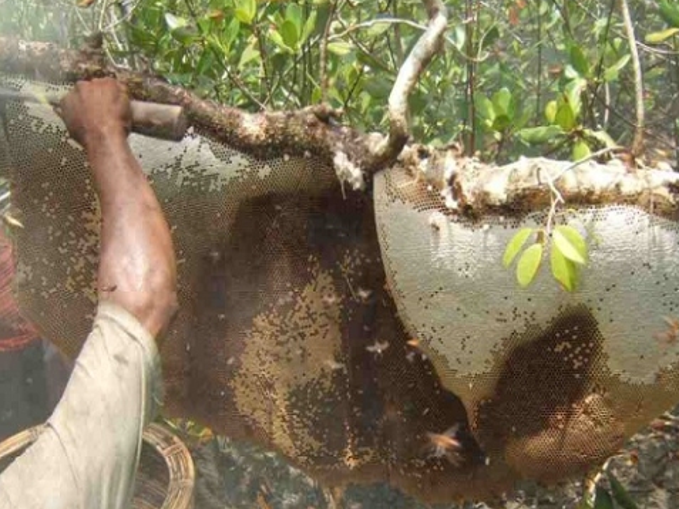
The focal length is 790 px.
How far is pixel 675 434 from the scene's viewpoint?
2632 mm

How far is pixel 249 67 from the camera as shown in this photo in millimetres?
2117

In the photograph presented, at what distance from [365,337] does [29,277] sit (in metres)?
0.68

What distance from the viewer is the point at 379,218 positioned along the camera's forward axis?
126 centimetres

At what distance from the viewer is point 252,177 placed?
137 centimetres

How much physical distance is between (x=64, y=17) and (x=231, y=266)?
3.80 ft

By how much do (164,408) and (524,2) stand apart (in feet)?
5.21

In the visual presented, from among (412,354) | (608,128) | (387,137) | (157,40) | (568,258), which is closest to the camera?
(568,258)

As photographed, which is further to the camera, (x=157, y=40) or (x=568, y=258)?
(x=157, y=40)

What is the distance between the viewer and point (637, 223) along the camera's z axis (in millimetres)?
1097

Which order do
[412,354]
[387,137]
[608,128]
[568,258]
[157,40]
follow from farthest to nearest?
[608,128]
[157,40]
[412,354]
[387,137]
[568,258]

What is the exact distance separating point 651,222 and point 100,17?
1250 mm

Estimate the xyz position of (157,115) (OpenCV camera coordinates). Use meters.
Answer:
(-0.29, -0.22, 1.28)

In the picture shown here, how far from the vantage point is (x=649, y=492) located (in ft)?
8.16

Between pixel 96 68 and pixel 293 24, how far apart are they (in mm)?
414

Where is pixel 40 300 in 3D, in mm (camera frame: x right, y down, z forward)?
(-600, 93, 1584)

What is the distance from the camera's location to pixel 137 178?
1244mm

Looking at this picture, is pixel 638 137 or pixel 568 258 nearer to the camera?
pixel 568 258

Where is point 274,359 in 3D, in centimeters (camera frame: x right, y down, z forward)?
(-13, 20, 154)

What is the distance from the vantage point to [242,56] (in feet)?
6.20

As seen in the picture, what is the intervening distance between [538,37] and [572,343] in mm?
1464

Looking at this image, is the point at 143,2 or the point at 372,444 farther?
the point at 143,2

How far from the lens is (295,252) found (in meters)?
1.45
